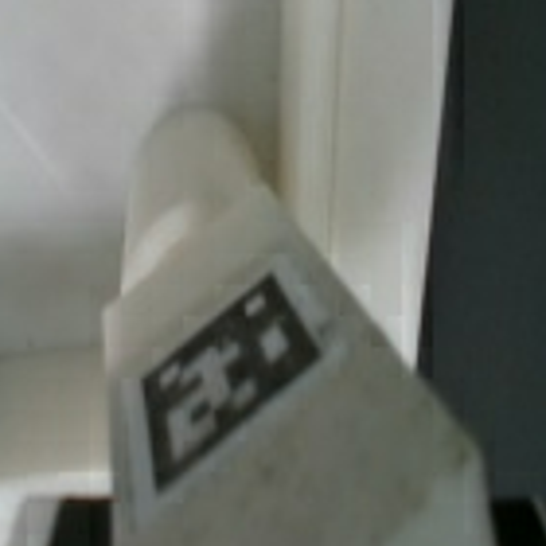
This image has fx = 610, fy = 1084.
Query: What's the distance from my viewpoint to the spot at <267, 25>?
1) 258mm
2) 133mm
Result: 2
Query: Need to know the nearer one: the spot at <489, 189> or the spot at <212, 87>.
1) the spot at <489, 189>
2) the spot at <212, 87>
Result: 2
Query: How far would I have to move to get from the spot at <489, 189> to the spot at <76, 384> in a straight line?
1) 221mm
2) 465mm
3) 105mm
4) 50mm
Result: 3
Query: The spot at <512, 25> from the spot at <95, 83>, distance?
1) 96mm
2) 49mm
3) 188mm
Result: 1
